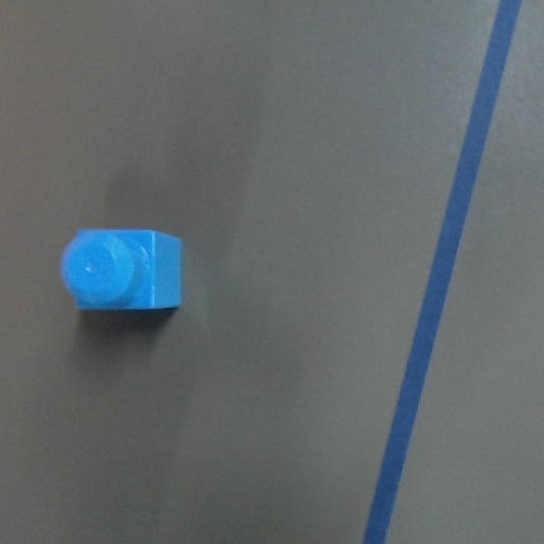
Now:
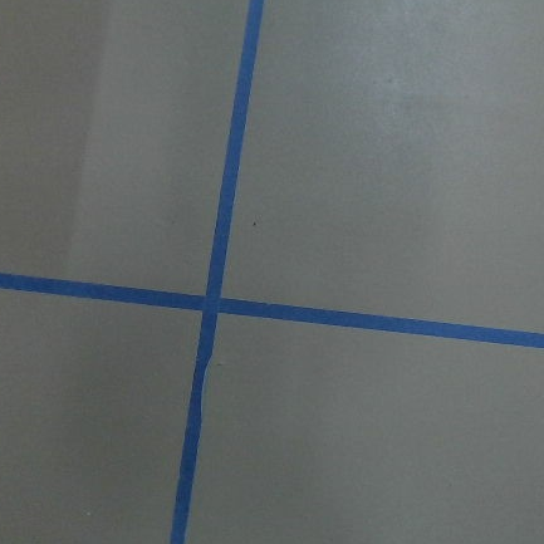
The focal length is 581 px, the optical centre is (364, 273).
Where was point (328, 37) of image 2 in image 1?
out of view
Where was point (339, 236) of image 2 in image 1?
out of view
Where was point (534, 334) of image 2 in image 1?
out of view
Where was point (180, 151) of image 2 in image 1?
[317, 441]
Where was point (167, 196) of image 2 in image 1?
[292, 508]
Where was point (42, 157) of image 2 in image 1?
[118, 428]
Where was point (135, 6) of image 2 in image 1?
[275, 212]
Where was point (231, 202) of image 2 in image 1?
[383, 528]
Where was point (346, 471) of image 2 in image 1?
out of view
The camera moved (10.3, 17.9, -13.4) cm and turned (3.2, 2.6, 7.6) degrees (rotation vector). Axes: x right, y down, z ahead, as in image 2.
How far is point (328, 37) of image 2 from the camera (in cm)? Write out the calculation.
In image 1: out of view, so can't triangulate
Depth ≈ 41.0 cm
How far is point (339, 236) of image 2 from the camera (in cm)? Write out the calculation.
In image 1: out of view, so can't triangulate
Depth ≈ 39.7 cm
